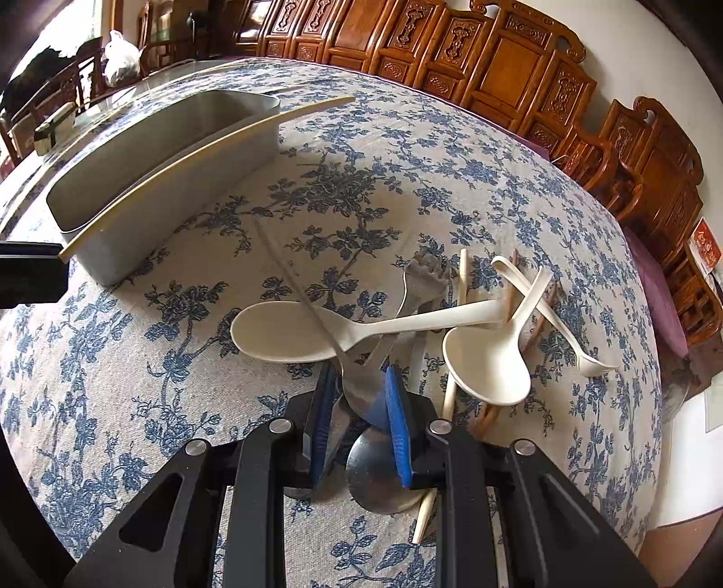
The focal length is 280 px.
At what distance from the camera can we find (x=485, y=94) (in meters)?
0.807

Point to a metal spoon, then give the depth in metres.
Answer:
(362,394), 0.129 metres

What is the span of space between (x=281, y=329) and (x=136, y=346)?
9.1 centimetres

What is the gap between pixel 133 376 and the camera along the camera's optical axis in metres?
0.110

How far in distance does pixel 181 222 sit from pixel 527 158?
54.2cm

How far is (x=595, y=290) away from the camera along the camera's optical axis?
230 mm

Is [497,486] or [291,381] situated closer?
[497,486]

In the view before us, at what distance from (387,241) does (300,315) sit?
3.55 inches

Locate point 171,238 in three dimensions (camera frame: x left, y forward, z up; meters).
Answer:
(0.133, 0.160, 0.047)

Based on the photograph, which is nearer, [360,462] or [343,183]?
[360,462]

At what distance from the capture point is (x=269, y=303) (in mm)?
131

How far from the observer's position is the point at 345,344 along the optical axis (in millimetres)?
139

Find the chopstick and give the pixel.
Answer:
(204,149)

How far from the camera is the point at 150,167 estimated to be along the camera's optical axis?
0.649 ft

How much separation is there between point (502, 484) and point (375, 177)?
244 mm

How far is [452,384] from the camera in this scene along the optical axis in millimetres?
141

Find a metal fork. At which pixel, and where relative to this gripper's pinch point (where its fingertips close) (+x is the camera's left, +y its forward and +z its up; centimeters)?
[420,276], offset (-3.7, 4.0, 5.4)

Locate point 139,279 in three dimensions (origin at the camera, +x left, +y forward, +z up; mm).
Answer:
(143, 140, 17)

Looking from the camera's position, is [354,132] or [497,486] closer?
[497,486]

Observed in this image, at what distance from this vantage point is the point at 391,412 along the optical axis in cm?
9.4
